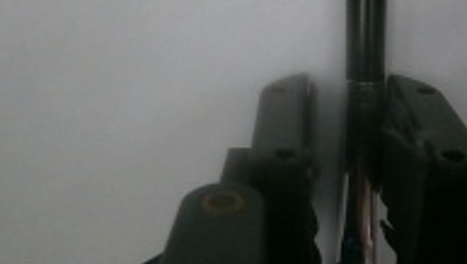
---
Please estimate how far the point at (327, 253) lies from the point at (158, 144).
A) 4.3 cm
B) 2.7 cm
A)
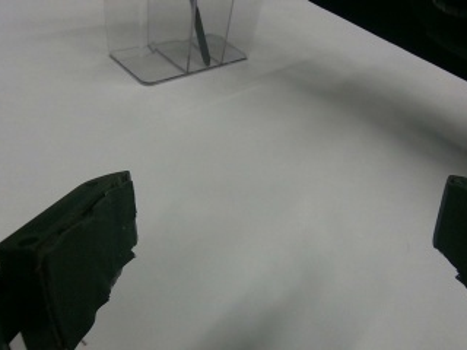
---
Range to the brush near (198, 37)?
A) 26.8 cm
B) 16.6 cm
A)
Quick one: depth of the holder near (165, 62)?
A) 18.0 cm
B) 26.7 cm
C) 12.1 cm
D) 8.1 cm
B)
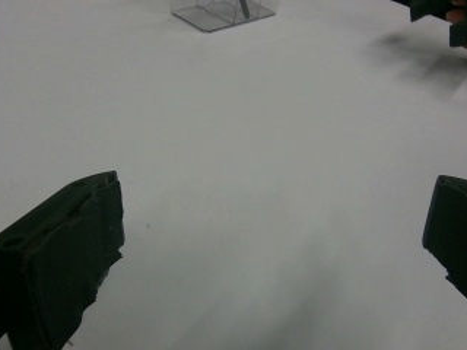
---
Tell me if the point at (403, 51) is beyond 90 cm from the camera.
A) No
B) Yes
A)
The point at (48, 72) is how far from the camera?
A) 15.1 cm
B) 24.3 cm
B)
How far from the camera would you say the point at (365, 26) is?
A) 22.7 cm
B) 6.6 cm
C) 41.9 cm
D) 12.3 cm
C)
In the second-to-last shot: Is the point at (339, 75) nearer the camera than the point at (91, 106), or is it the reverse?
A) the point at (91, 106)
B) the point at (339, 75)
A)
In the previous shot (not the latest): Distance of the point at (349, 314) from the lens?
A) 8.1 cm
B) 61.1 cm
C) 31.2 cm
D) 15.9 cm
D)
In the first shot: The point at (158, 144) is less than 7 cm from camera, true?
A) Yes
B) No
B)
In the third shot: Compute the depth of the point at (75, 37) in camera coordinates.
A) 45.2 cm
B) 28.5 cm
B)
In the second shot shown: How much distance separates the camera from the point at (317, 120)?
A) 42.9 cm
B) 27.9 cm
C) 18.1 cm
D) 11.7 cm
B)
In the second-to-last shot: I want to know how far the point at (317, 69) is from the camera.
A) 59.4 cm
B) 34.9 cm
B)
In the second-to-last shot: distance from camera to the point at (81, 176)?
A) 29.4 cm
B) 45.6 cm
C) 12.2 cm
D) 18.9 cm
D)
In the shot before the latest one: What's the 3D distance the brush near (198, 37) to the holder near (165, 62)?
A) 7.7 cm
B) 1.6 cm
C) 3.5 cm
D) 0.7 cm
C)
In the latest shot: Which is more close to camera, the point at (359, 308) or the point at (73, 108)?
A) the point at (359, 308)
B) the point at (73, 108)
A)
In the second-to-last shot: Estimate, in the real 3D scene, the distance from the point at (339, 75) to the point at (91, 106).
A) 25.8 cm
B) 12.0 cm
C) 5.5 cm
A)
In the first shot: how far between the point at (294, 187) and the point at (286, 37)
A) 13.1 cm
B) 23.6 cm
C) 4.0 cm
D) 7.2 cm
C)
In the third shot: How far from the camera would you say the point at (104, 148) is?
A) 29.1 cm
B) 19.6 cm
B)
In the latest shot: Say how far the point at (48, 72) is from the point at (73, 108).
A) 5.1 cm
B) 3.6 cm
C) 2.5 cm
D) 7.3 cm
A)
